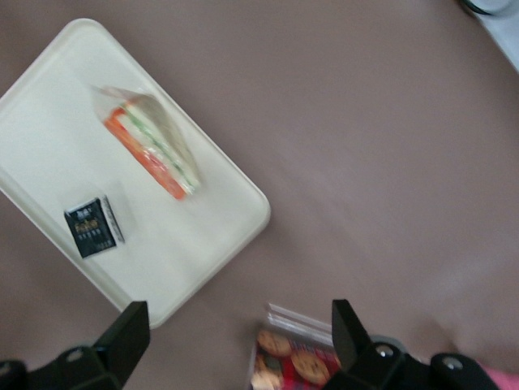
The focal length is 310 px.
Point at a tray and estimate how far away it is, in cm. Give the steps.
Pixel: (62, 160)
Endpoints: (21, 76), (212, 275)
Apparent span = sqrt((212 - 21)**2 + (275 - 76)**2) = 276 px
Real span ~ 38.9 cm
Depth = focal length * real span / apparent span = 310 * 38.9 / 276 = 43.7 cm
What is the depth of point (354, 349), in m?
0.103
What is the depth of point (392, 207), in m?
0.433
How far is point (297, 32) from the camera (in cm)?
42.0
